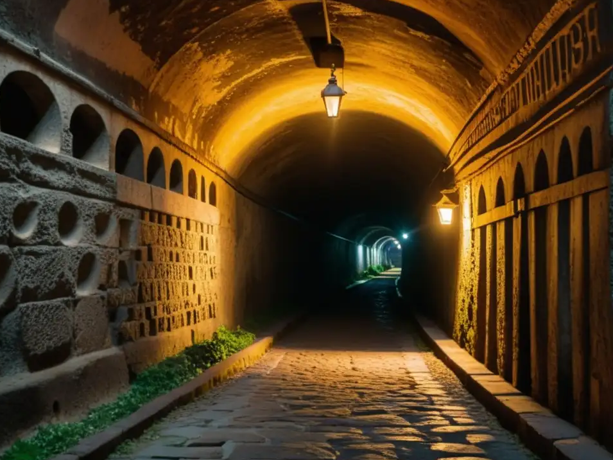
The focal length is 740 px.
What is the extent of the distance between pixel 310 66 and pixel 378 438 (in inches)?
247

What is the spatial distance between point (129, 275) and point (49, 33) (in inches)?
107

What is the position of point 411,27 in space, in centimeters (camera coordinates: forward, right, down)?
(833, 118, -228)

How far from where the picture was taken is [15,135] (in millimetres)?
6192

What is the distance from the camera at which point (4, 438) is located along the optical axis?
489 centimetres

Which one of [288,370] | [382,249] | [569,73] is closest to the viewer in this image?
[569,73]

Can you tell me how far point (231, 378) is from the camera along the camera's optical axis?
30.4 feet

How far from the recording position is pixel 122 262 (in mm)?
7572

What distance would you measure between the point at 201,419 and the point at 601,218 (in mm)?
3872

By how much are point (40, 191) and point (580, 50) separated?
408 cm

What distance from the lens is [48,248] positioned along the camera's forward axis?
5807 millimetres

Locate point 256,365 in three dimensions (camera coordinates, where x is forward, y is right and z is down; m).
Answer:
(10.66, -0.72, 1.95)

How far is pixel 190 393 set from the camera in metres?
7.50

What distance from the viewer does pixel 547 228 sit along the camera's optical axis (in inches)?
243

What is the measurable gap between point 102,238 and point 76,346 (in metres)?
1.14

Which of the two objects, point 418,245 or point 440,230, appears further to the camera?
point 418,245

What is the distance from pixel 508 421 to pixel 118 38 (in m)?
4.98

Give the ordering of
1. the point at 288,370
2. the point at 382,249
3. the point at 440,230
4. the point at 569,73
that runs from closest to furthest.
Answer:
1. the point at 569,73
2. the point at 288,370
3. the point at 440,230
4. the point at 382,249

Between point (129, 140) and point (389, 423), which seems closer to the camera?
point (389, 423)

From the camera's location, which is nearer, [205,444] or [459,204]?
[205,444]

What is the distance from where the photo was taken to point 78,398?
6.12 meters

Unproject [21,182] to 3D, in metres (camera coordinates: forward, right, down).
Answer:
(5.36, -2.07, -0.35)

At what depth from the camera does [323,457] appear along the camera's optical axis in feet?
17.3
